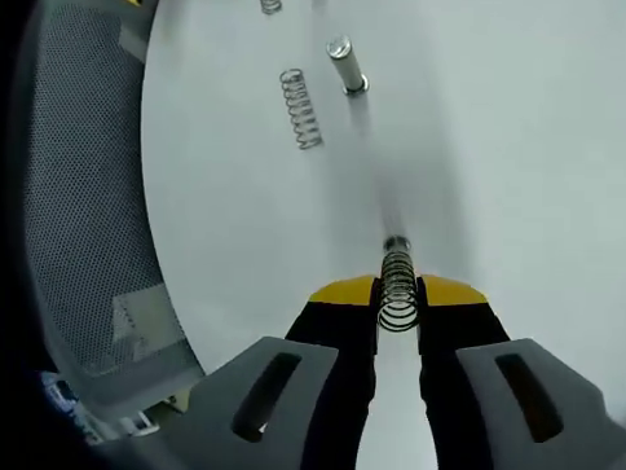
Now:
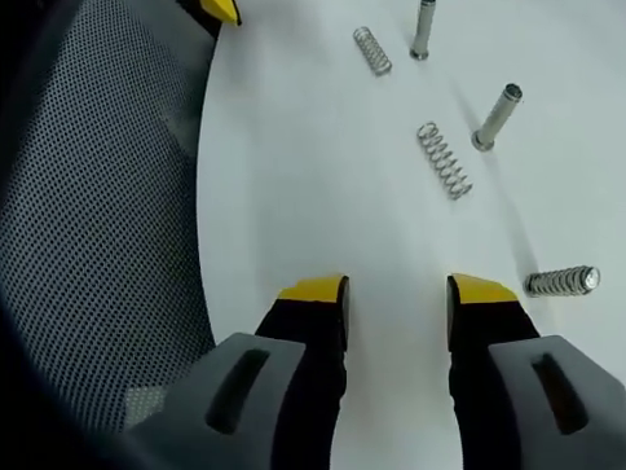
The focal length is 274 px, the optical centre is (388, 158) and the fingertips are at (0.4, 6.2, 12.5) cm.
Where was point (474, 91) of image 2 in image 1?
[368, 27]
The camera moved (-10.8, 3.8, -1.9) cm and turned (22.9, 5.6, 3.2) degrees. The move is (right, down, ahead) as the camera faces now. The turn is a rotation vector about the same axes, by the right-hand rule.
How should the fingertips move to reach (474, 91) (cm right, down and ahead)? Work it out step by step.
In image 1: (368, 27)
Lens distortion: small
Without the rotation = (368, 27) rotated by (-22.9, -5.6, -3.2) degrees = (340, 146)
Disparity in x = 340 - 474 = -134 px
Pixels from centre = 340 - 388 = -48 px
Depth = (focal length * move right - pixels from centre * move ahead) / disparity = (274 * (-10.8) - (-48) * (-1.9)) / (-134) = (-2959.2 - 91.2) / (-134) = -3050.4 / (-134) = 22.8 cm
Right of the camera: about 7.5 cm
Down from the camera: about -5.9 cm
Offset = (right, down, depth) - fingertips = (7.5, -5.9, 22.8) - (0.4, 6.2, 12.5) = (7.1, -12.1, 10.3) cm
Is that point where the fingertips would close? no
